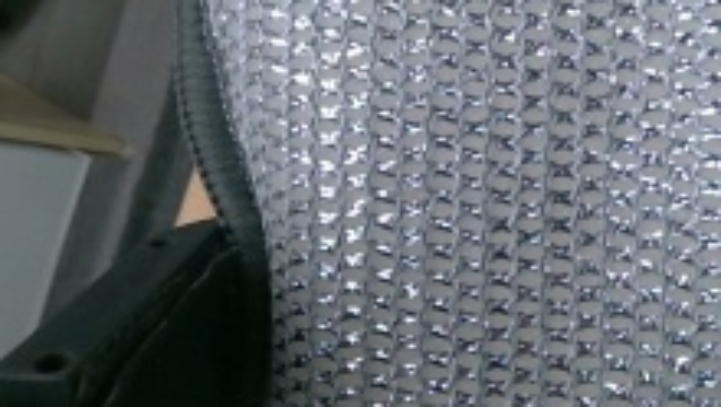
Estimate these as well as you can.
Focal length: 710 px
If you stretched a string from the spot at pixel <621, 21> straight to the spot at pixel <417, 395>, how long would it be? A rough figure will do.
~5 cm
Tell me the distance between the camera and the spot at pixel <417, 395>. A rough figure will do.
~8 cm
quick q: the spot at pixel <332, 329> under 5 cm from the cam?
No
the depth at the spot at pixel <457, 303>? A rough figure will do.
~8 cm
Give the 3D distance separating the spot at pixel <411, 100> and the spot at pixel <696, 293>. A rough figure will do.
~4 cm
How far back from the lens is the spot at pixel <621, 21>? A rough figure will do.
~8 cm
